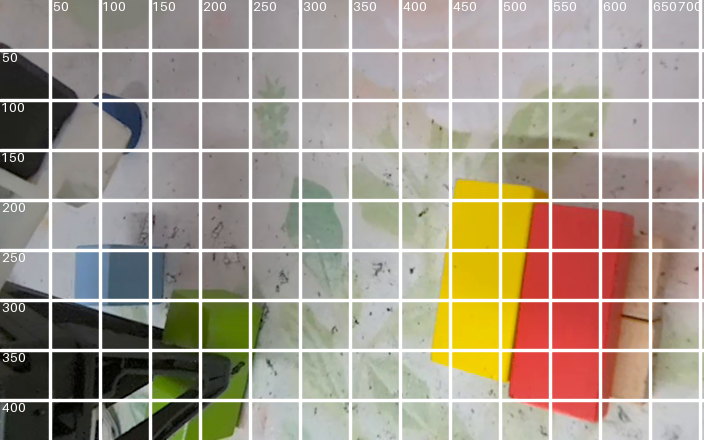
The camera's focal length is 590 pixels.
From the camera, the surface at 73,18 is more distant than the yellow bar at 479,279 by 0.233 m.
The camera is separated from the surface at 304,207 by 0.286 m.
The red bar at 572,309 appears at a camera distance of 0.172 m.
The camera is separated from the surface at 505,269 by 0.187 m.
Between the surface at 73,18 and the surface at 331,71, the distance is 0.224 m.
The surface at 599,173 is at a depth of 0.198 m.
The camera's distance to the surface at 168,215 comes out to 0.349 m.
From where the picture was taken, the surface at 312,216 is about 0.282 m away.
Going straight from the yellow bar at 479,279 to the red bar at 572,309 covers 0.033 m.
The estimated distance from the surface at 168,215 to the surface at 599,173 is 0.238 m.
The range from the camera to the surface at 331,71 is 0.283 m.
